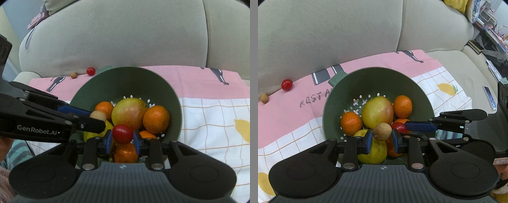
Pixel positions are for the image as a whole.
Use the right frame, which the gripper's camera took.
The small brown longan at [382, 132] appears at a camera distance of 0.137 m.
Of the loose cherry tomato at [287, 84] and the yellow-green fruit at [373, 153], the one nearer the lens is the yellow-green fruit.
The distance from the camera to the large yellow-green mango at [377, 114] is 0.200 m.
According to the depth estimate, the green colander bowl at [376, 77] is 0.224 m from the camera.
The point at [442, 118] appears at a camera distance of 0.159 m.
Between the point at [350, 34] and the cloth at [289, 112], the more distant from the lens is the point at [350, 34].
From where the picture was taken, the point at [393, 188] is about 0.044 m away.
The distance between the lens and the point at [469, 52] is 0.684 m.
